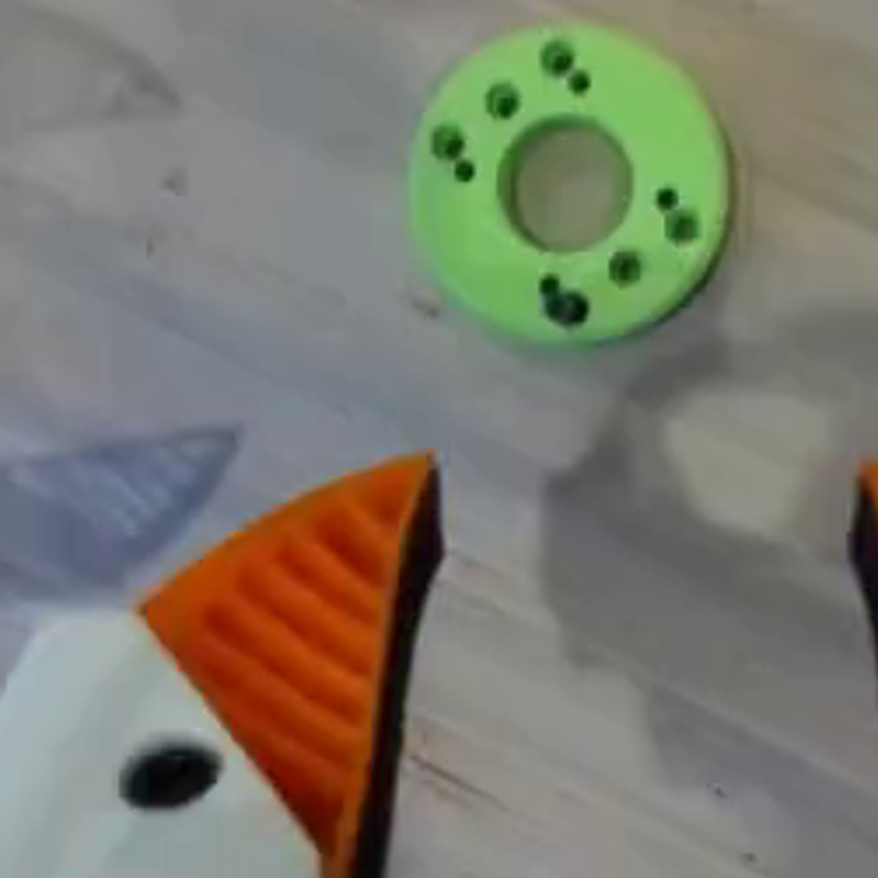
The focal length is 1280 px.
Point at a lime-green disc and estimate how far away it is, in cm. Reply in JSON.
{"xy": [568, 71], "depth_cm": 36.4}
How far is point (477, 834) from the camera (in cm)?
39.0
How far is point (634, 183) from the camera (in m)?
0.352
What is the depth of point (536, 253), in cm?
35.6
